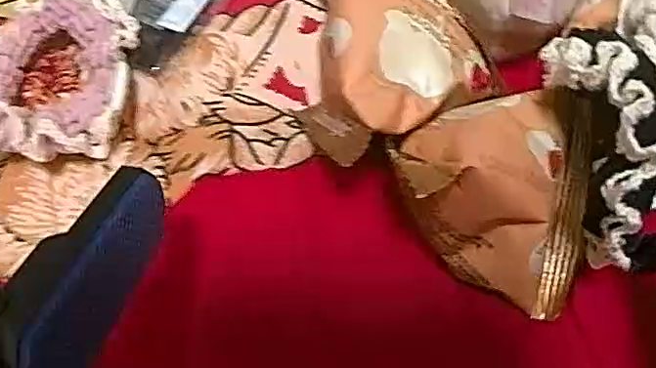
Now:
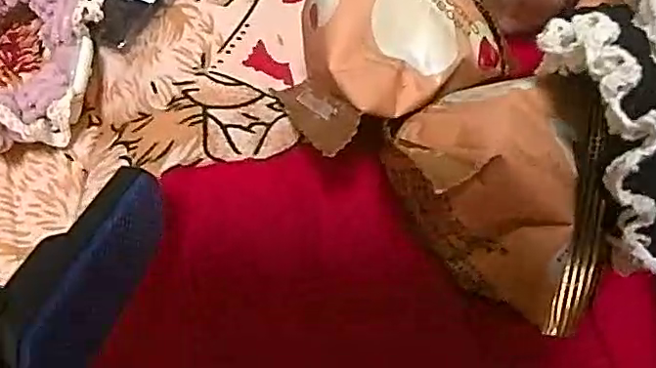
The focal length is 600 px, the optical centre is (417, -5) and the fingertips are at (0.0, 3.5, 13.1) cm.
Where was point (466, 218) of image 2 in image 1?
[453, 218]
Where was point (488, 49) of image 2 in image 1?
[480, 73]
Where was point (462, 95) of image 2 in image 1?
[456, 113]
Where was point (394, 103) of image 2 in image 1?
[398, 122]
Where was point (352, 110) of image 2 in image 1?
[363, 128]
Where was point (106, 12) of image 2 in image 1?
[141, 39]
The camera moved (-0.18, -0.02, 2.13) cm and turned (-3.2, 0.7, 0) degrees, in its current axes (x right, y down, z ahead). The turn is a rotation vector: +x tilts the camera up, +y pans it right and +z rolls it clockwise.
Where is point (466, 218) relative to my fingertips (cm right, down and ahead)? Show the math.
In image 1: (453, 218)
Lens distortion: small
Without the rotation = (453, 218) rotated by (3.2, -0.7, 0) degrees = (445, 180)
Parallax in y = 180 − 218 = -38 px
Pixels from centre = 180 − (-5) = 185 px
Depth = (focal length × move down − pixels from centre × move ahead) ÷ parallax = (600 × (-0.02) − 185 × 2.13) ÷ (-38) = (-12 − 394.05) ÷ (-38) = -406.05 ÷ (-38) = 10.7 cm
Right of the camera ≈ 0.9 cm
Down from the camera ≈ 4.2 cm
From the fingertips = (right, down, depth) − fingertips = (0.9, 4.2, 10.7) − (0.0, 3.5, 13.1) = (0.9, 0.7, -2.4) cm
Would closing now pinch that exact spot? yes
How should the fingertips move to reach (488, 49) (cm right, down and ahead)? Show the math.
In image 1: (480, 73)
Lens distortion: small
Without the rotation = (480, 73) rotated by (3.2, -0.7, 0) degrees = (472, 39)
Parallax in x = 472 − 488 = -16 px
Pixels from centre = 472 − 417 = 55 px
Depth = (focal length × move right − pixels from centre × move ahead) ÷ parallax = (600 × (-0.18) − 55 × 2.13) ÷ (-16) = (-108 − 117.15) ÷ (-16) = -225.15 ÷ (-16) = 14.1 cm
Right of the camera = (x − centre x) × depth ÷ focal length = (488 − 417) × 14.1 ÷ 600 = 1.7 cm
Down from the camera = (y − centre y) × depth ÷ focal length = (49 − (-5)) × 14.1 ÷ 600 = 1.3 cm
From the fingertips = (right, down, depth) − fingertips = (1.7, 1.3, 14.1) − (0.0, 3.5, 13.1) = (1.7, -2.2, 1.0) cm
Would closing now pinch that exact spot? no
